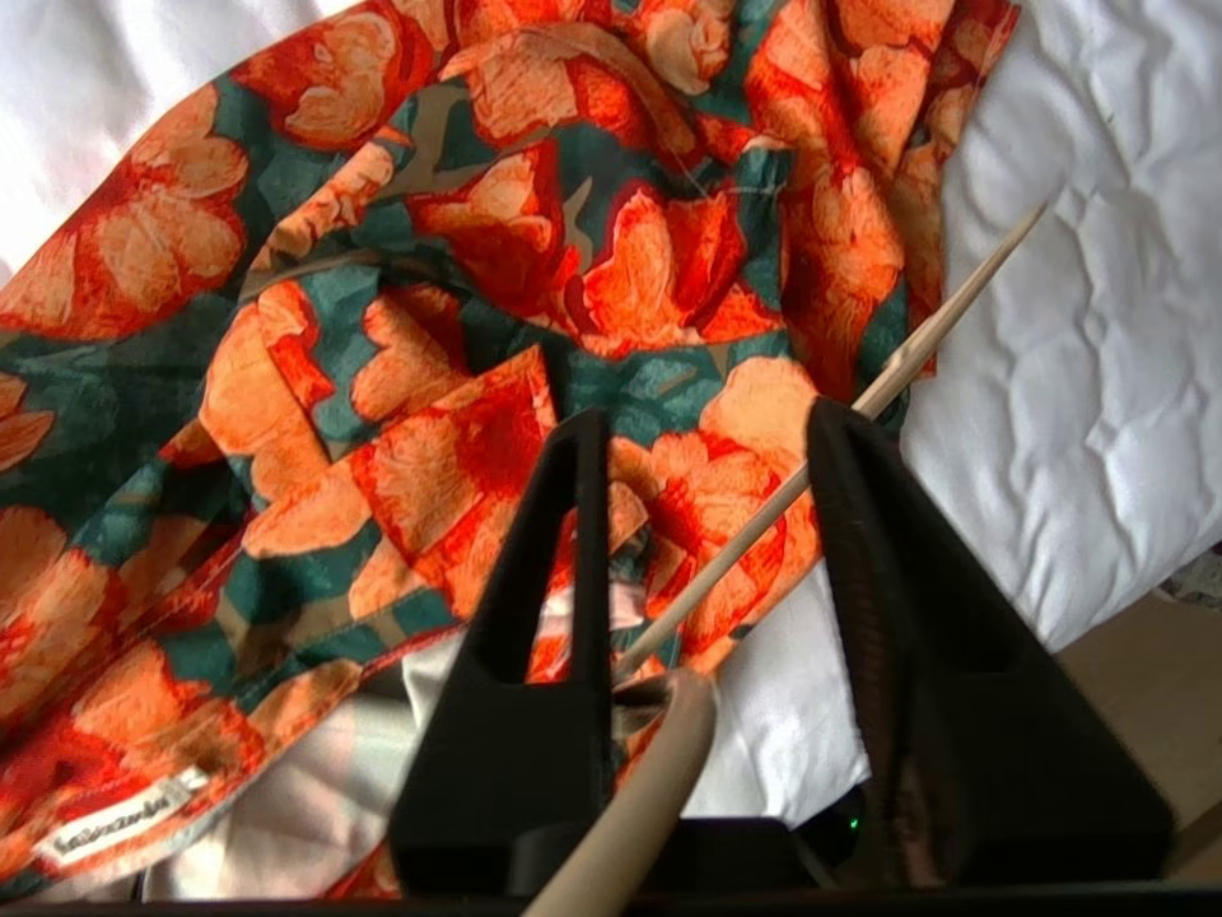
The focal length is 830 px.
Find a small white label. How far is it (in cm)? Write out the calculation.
Location: (107, 820)
Endpoints: (43, 856), (206, 781)
Apparent size = √((206 - 43)² + (856 - 781)²) = 179 px
True size ≈ 5.7 cm
Distance = focal length × true size / apparent size = 830 × 5.7 / 179 = 26.4 cm
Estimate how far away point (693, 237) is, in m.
0.30
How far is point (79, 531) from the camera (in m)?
0.25
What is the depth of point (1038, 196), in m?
0.41
